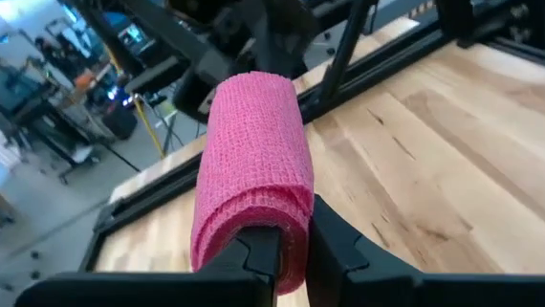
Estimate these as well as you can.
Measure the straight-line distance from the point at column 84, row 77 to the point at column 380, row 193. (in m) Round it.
4.69 m

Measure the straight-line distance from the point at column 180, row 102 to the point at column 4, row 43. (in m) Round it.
5.08 m

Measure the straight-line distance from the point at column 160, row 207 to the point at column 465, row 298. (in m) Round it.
0.60 m

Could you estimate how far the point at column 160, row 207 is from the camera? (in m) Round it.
0.58 m

